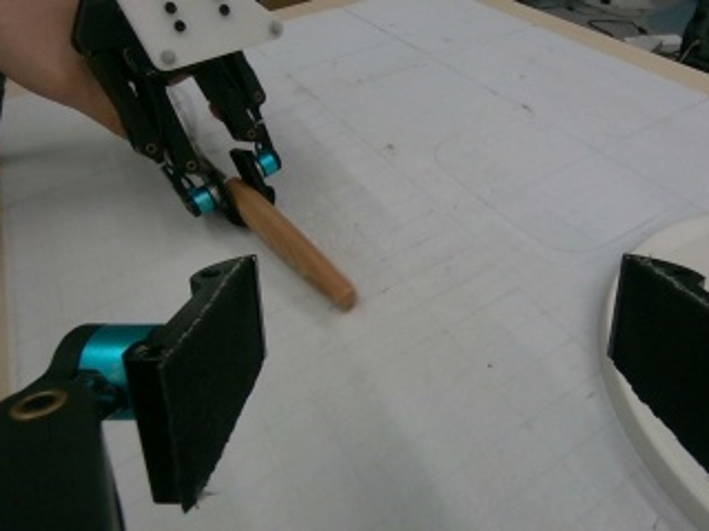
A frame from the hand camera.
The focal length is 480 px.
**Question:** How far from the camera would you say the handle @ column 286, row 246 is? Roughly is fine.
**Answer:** 10 inches

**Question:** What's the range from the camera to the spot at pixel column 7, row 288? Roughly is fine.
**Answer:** 11 inches

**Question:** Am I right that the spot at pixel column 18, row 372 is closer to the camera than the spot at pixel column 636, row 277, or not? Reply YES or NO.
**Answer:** NO

